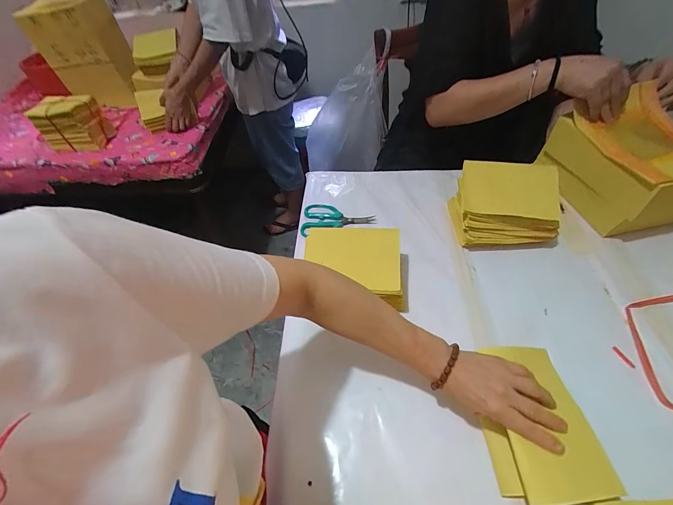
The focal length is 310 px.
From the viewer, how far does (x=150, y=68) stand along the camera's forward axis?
111.0 centimetres

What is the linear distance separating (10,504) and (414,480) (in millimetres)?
407

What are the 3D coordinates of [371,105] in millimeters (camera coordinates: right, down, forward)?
(138, -585, 1240)

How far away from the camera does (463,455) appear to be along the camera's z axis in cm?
40.4

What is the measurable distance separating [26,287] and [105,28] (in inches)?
51.59

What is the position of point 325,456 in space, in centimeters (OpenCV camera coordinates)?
(-1.4, 26.1, 39.9)

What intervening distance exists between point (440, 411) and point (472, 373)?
105 mm

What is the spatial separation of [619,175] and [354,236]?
477 millimetres

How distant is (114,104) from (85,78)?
0.376 feet

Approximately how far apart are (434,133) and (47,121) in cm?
117.1

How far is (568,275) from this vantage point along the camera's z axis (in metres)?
0.547

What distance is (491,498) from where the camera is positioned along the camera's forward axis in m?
0.377

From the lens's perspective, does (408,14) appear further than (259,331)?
Yes

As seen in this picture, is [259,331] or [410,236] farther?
[259,331]

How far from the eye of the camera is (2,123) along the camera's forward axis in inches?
45.68

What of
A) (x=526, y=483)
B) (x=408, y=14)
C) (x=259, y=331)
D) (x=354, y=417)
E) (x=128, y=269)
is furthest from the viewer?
(x=408, y=14)

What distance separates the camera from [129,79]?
3.780 feet

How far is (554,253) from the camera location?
0.578m

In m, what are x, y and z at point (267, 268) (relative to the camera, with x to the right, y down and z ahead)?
(-0.064, 0.015, 0.288)

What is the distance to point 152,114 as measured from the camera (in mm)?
1095

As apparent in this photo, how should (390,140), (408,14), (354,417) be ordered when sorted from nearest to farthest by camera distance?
(354,417)
(390,140)
(408,14)

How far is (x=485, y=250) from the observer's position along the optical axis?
0.596 metres
